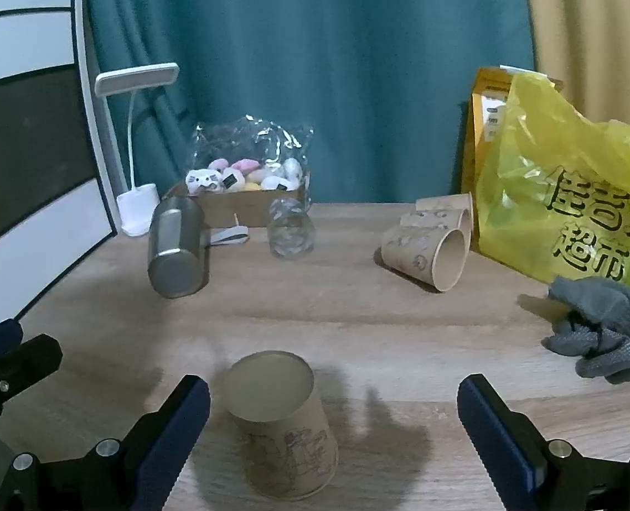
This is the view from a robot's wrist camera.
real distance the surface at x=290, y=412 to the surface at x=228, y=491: 10 cm
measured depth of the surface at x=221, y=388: 27 cm
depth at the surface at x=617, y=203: 27 cm
